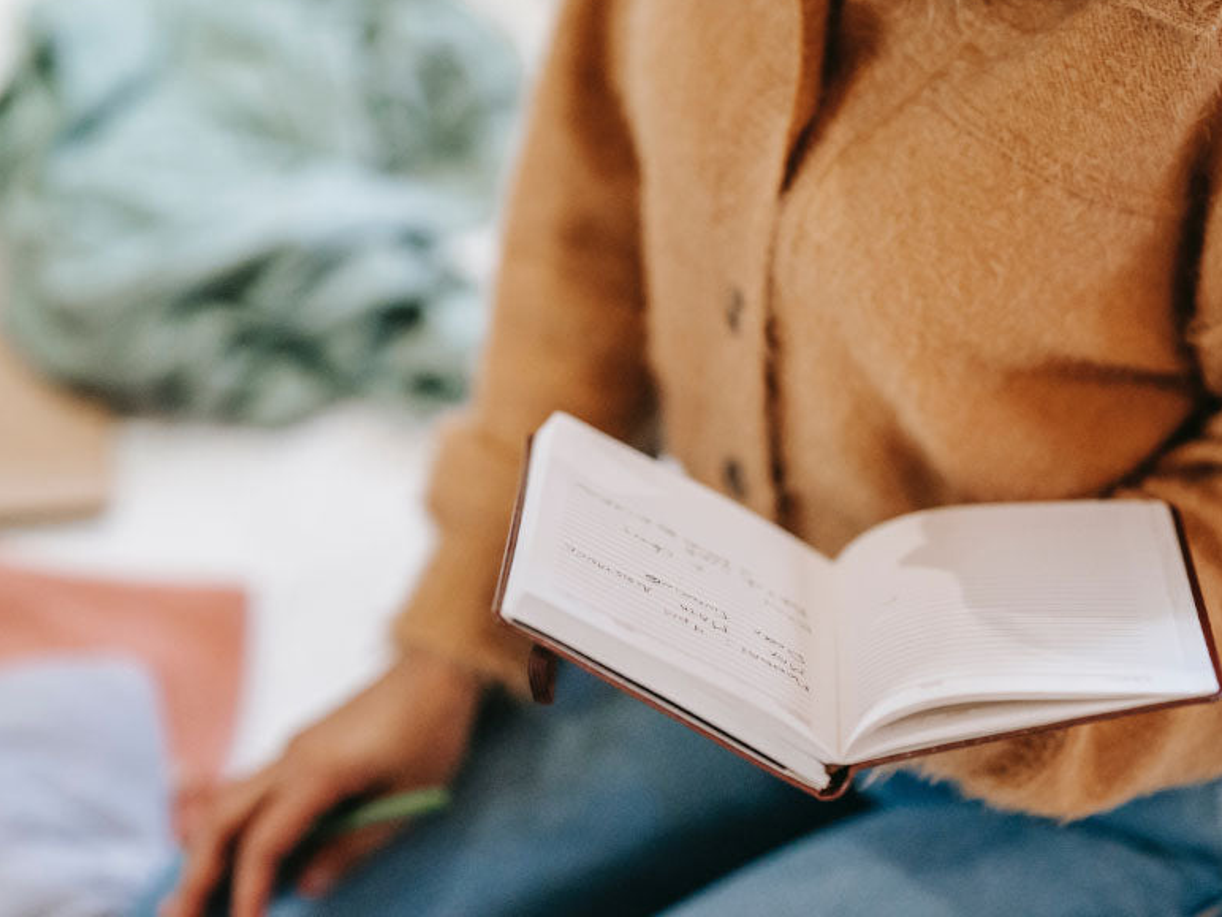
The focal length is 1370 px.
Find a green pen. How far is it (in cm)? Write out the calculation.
Location: (382, 811)
Edges: (311, 833), (450, 792)
Span in pixels = √((450 - 311)² + (833 - 792)²) = 145 px
True span ≈ 6.2 cm
Distance from the camera = focal length · true span / span in pixels = 1370 · 6.2 / 145 = 58.6 cm
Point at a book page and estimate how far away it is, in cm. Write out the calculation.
Location: (1015, 608)
Edges: (841, 621), (1189, 596)
Span in pixels = √((1189 - 841)² + (621 - 596)²) = 349 px
True span ≈ 11.0 cm
Distance from the camera = focal length · true span / span in pixels = 1370 · 11.0 / 349 = 43.2 cm
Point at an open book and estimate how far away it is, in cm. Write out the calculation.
Location: (850, 616)
Edges: (502, 572), (1211, 648)
Span in pixels = √((1211 - 502)² + (648 - 572)²) = 713 px
True span ≈ 21.8 cm
Distance from the camera = focal length · true span / span in pixels = 1370 · 21.8 / 713 = 41.9 cm
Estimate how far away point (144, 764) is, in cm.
72.1
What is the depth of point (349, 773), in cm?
57.0
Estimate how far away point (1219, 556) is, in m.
0.446
